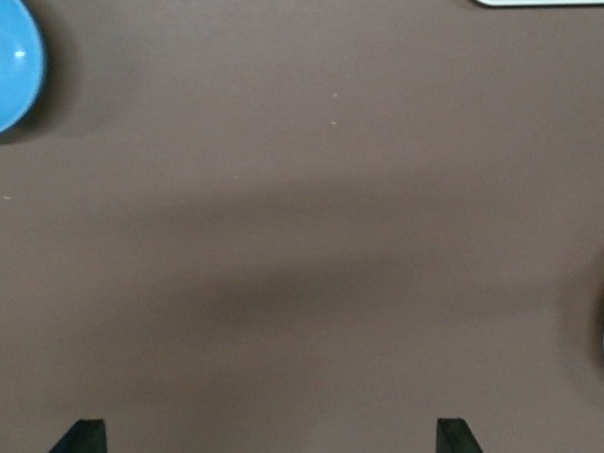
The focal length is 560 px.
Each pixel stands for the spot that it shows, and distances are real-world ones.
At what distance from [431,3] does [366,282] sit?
0.261 m

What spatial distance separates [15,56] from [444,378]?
500mm

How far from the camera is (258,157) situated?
506 millimetres

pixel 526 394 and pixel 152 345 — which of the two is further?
pixel 526 394

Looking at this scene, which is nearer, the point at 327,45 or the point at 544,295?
the point at 327,45

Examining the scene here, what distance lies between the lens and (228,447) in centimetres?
58.1

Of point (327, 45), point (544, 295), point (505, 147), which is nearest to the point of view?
point (327, 45)

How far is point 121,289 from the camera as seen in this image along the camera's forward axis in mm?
530

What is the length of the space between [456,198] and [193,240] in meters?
0.250

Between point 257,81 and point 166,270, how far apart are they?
0.194 metres

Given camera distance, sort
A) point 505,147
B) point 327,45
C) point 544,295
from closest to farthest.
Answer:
point 327,45
point 505,147
point 544,295

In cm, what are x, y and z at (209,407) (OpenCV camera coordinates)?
(-9.3, 18.3, 56.8)

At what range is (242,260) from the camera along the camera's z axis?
0.530 m

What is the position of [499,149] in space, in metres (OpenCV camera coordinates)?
(0.185, -0.072, 0.519)

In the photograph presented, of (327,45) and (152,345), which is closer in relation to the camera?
(327,45)

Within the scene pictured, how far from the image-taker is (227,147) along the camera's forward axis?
502mm

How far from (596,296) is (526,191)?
140 millimetres

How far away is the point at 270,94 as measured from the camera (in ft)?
1.616

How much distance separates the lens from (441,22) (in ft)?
1.594

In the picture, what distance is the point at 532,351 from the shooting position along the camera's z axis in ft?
1.892

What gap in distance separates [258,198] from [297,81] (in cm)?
11.1

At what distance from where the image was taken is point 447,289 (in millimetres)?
552

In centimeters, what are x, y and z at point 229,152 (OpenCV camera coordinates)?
(-6.5, -6.7, 50.3)
